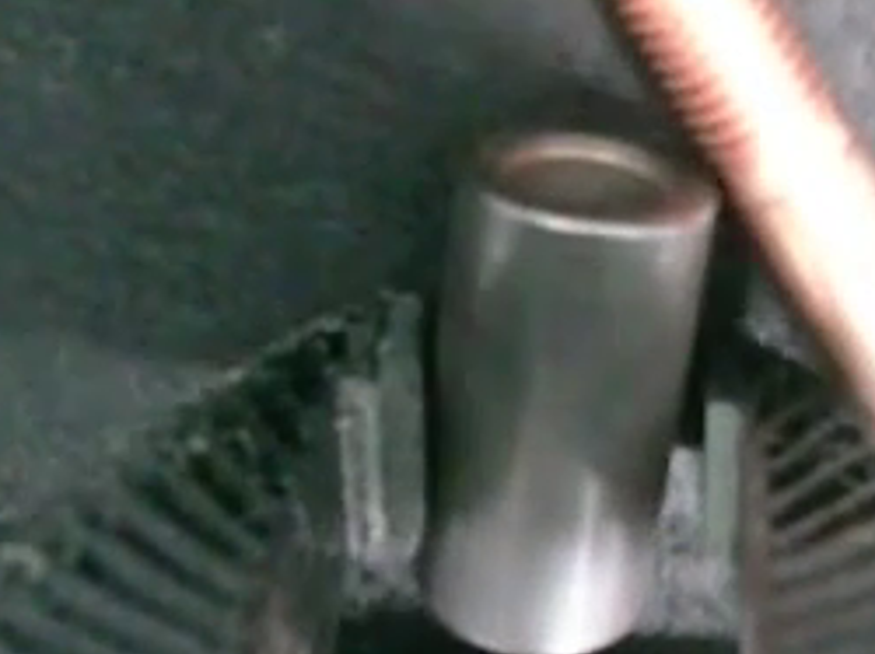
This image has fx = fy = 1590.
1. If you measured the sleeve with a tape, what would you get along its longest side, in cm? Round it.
4 cm, roughly.
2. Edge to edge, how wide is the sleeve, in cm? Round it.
Something like 2 cm.
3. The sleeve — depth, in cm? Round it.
About 12 cm.
